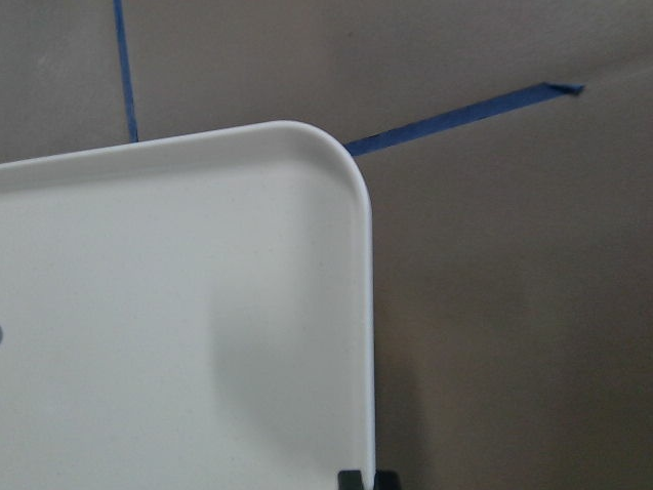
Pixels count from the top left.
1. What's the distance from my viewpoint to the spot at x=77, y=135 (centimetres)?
about 42.9 cm
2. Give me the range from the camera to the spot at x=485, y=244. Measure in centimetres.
about 26.7 cm
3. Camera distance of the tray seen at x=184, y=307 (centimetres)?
about 20.7 cm
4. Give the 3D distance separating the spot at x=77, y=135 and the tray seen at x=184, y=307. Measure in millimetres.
about 303 mm
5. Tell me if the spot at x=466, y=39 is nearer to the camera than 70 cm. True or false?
true
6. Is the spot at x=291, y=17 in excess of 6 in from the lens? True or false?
true
